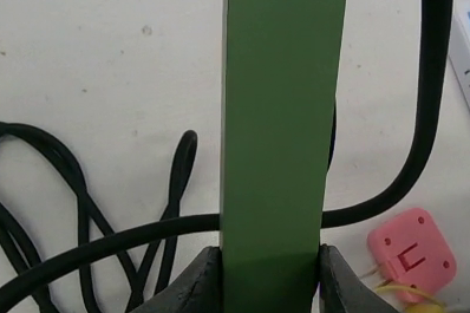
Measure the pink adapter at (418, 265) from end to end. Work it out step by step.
True size ≈ 6.4 cm
Edges: (391, 220), (434, 292)
Size in the image = √((434 - 391)² + (292 - 220)²) = 84 px
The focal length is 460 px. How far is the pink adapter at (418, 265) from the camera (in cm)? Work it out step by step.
Distance = focal length × true size / size in the image = 460 × 6.4 / 84 = 35.0 cm
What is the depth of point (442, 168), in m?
0.403
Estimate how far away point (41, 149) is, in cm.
29.8
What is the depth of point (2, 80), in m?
0.307
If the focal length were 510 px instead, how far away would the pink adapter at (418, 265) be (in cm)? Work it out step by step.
Distance = focal length × true size / size in the image = 510 × 6.4 / 84 = 38.9 cm
